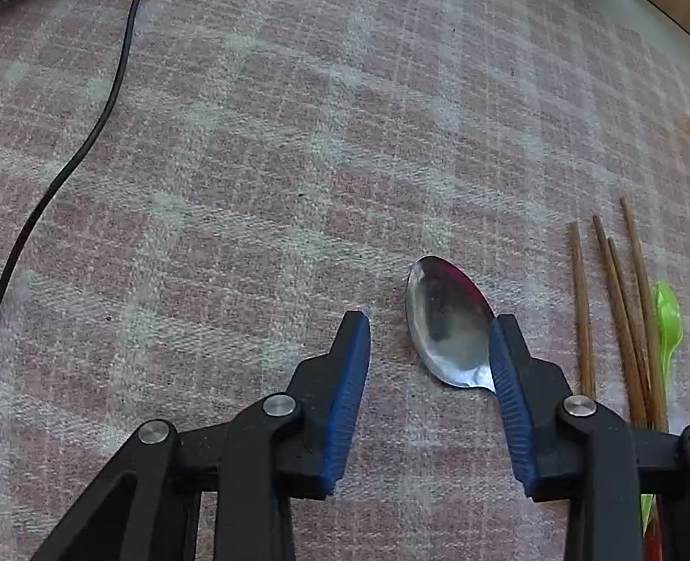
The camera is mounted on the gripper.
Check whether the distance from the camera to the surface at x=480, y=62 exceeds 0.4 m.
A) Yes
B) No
B
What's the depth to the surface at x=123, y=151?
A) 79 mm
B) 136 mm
B
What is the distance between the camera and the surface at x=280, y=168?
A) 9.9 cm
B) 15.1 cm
B
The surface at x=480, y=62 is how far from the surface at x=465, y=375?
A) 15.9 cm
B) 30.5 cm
A
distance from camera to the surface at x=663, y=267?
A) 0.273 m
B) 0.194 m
B
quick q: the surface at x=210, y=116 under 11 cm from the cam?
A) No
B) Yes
A
